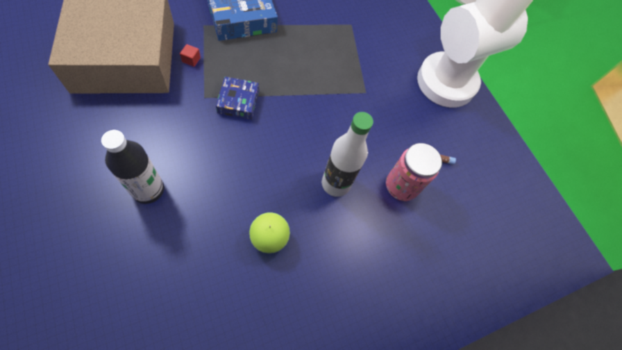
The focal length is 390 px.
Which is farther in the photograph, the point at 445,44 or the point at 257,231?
the point at 445,44

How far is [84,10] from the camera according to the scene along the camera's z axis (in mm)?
781

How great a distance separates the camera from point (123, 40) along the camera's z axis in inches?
29.93

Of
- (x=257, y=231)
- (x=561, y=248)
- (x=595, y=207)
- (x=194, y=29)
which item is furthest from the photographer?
(x=595, y=207)

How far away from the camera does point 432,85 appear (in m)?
0.869

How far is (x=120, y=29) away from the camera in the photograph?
0.771m

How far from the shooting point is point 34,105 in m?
0.778

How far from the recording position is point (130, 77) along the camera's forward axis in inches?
30.30

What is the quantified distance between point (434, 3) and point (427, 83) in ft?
5.052

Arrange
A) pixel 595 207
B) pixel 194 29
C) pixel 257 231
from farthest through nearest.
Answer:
pixel 595 207 > pixel 194 29 > pixel 257 231

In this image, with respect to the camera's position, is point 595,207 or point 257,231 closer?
point 257,231

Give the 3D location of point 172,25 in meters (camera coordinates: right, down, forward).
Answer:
(-0.317, -0.343, 0.887)

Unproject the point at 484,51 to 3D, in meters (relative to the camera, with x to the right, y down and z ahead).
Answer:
(0.329, -0.234, 0.735)

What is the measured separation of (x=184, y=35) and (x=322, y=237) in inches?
22.34

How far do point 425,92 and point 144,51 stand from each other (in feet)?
1.983

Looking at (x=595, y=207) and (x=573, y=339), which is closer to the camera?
(x=573, y=339)

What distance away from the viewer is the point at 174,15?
91.6 centimetres

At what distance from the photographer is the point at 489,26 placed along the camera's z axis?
708mm

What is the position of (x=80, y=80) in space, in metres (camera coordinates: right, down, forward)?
(-0.457, -0.186, 0.766)

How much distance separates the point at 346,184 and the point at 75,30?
1.994ft

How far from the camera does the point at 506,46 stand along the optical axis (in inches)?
29.80

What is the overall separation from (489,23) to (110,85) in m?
0.744

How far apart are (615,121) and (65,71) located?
2.313 meters
